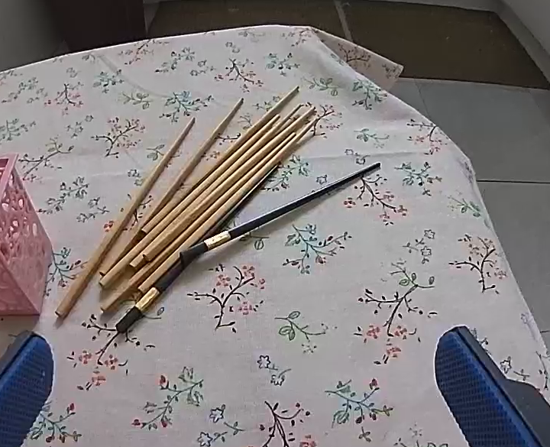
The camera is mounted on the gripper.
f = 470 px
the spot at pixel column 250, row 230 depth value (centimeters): 37.4
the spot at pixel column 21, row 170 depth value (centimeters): 42.1
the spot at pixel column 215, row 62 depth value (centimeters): 51.5
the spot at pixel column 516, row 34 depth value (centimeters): 110.7
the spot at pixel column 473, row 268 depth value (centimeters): 35.1
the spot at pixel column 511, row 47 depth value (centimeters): 108.3
